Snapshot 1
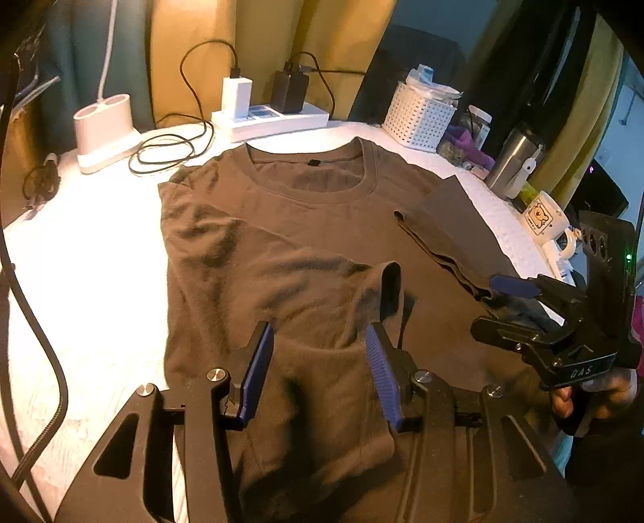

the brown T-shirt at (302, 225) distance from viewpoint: 22.1 cm.
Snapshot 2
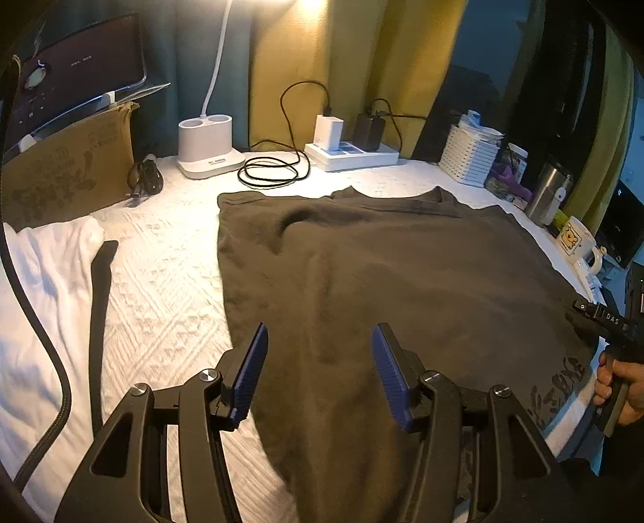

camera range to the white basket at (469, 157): 42.2 cm.
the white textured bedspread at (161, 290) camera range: 17.9 cm.
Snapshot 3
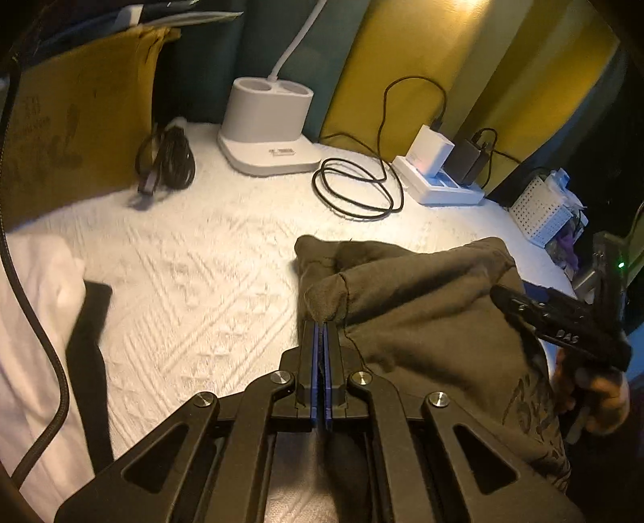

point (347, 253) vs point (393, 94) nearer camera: Point (347, 253).
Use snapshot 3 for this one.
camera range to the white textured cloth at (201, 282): 13.7 cm.
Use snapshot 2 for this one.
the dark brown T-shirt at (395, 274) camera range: 23.2 cm.
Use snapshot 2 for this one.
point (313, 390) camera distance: 13.5 cm.
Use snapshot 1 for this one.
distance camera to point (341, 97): 37.6 cm.
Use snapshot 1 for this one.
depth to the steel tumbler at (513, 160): 34.0 cm.
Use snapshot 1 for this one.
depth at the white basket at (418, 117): 36.2 cm.
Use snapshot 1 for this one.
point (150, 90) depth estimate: 22.8 cm.
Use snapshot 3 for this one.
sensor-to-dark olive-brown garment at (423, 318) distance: 14.2 cm.
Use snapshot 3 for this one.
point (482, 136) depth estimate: 28.2 cm.
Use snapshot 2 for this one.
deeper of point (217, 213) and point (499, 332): Point (217, 213).
